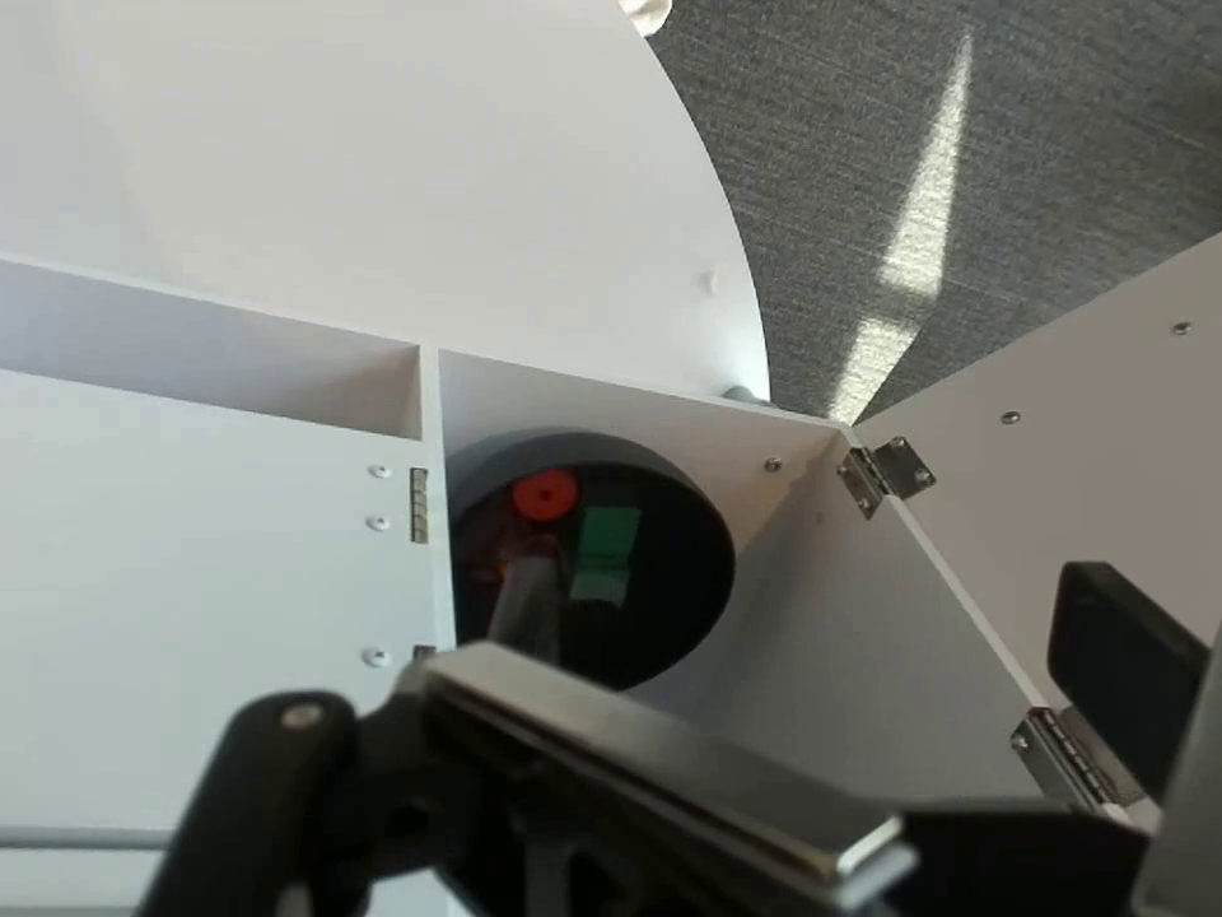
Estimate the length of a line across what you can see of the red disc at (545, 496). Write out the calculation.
True size ≈ 3.7 cm
Endpoints: (515, 507), (579, 486)
Size in the image = √((579 - 515)² + (507 - 486)²) = 67 px
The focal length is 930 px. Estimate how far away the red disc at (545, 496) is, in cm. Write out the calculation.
Distance from the camera = focal length × true size / size in the image = 930 × 3.7 / 67 = 51.4 cm
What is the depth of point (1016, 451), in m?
0.49
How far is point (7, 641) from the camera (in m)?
0.24
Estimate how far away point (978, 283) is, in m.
1.46
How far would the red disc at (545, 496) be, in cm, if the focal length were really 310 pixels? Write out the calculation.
Distance from the camera = focal length × true size / size in the image = 310 × 3.7 / 67 = 17.1 cm
